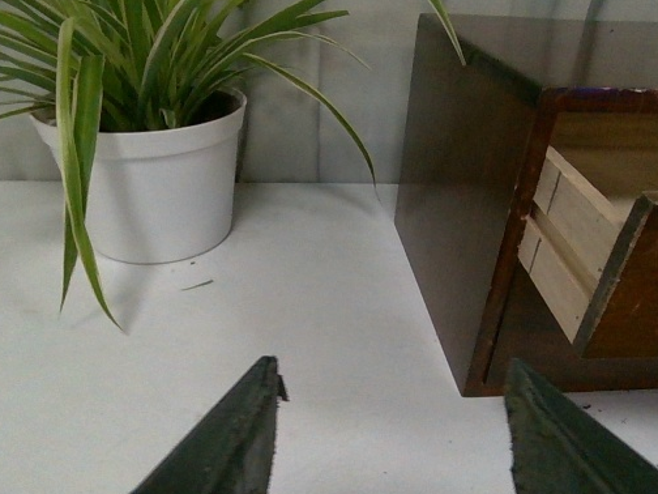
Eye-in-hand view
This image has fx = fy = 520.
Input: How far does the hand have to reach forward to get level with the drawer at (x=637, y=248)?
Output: ~9.1 centimeters
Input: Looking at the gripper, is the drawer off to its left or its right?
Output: right
